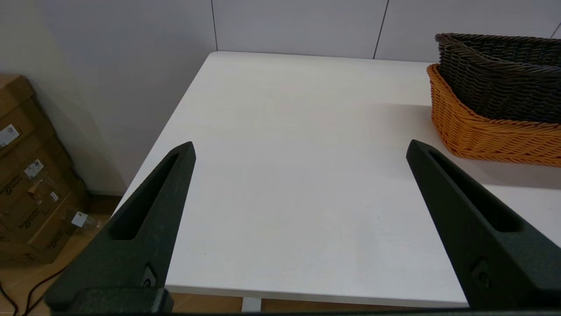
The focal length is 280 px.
(1) Can you tell how far the orange basket at 490,131 is from the camera (meters)? Answer in a sentence.
Solution: The orange basket at 490,131 sits 0.395 m from the camera.
(2) what depth is the surface at 111,76 at
Measure in meters. Answer in a sentence.
Solution: The surface at 111,76 is at a depth of 0.767 m.
(3) In this photo, does the surface at 169,85 lie less than 0.36 m from the point the shot was taken from? Reply YES or NO.
Solution: NO
